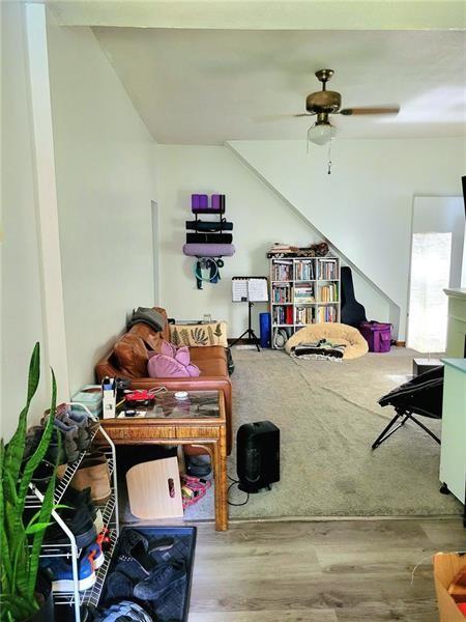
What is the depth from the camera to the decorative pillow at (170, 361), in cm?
288.5
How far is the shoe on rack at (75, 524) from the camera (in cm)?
145.4
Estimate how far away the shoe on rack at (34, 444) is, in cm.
156.7
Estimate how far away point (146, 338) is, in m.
3.532
